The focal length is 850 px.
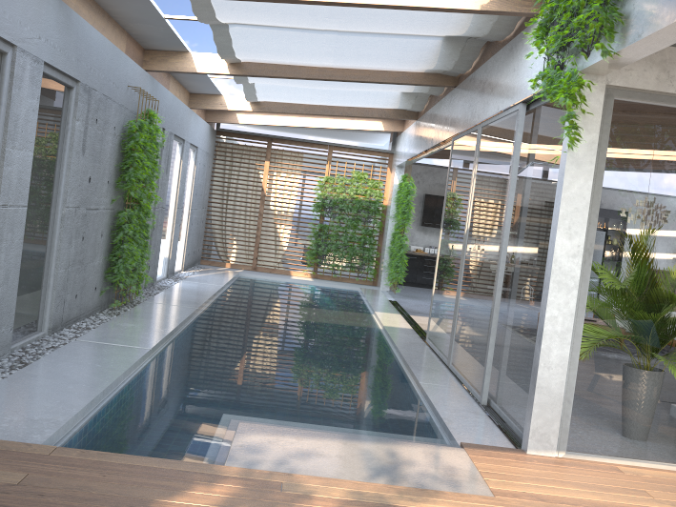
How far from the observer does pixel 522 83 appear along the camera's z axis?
7.48 meters

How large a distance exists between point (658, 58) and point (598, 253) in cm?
143

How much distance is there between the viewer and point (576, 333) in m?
5.99

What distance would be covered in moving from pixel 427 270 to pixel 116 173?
38.3 ft

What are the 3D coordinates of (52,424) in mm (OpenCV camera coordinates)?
(-1779, 1068, 5296)

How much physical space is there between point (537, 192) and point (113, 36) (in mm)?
5281

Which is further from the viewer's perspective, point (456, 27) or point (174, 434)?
point (456, 27)

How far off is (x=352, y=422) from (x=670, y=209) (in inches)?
112

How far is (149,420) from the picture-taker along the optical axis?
595 cm

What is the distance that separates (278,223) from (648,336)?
13.9 m

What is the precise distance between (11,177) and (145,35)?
420cm

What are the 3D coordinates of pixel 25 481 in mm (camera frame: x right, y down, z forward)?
(-1553, 1134, 4219)

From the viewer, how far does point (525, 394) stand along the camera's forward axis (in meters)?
6.55

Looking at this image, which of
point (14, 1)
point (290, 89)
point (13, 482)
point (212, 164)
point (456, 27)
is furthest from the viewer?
point (212, 164)

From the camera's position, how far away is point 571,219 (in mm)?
5933

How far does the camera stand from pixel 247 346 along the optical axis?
951cm

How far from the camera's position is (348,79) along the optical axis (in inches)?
445

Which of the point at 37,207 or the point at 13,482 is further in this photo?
the point at 37,207

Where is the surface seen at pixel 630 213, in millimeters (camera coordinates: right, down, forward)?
(2079, -282, 6003)

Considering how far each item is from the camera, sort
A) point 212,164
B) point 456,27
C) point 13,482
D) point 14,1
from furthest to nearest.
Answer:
1. point 212,164
2. point 456,27
3. point 14,1
4. point 13,482

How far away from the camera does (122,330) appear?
29.8 feet

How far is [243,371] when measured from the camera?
810cm

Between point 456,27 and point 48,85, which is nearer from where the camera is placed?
point 48,85
